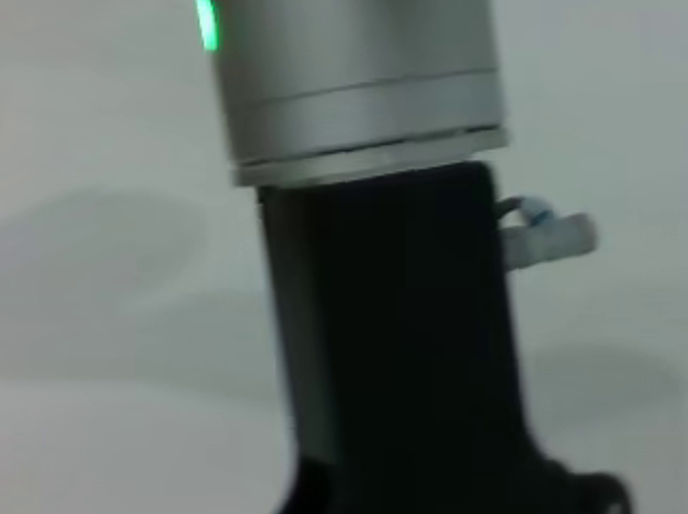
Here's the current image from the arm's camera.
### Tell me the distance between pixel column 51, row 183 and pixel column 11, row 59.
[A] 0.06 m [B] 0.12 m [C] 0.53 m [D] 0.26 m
B

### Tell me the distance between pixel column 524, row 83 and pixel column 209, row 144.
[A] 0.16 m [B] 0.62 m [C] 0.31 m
A

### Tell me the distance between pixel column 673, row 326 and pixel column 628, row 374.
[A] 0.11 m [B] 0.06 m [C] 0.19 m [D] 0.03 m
D

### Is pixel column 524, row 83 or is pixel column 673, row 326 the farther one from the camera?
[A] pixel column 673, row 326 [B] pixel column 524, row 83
B

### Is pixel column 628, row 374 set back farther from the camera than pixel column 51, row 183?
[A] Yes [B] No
B

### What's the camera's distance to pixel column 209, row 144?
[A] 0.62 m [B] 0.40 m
A

